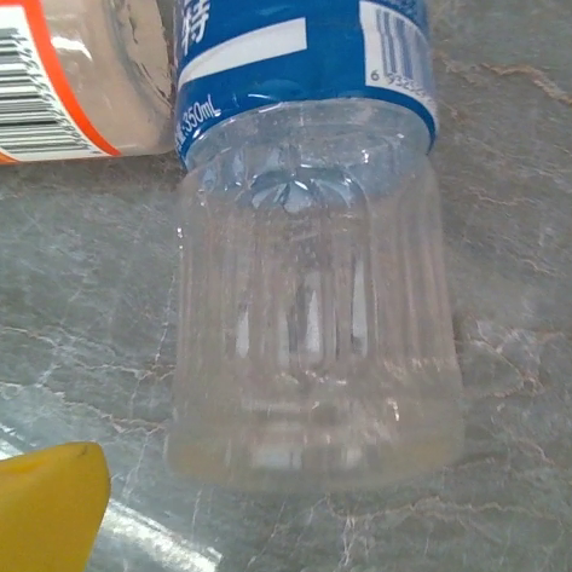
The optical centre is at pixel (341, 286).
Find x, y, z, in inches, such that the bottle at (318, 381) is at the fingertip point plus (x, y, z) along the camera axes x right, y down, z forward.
(-0.2, -0.7, -0.1)
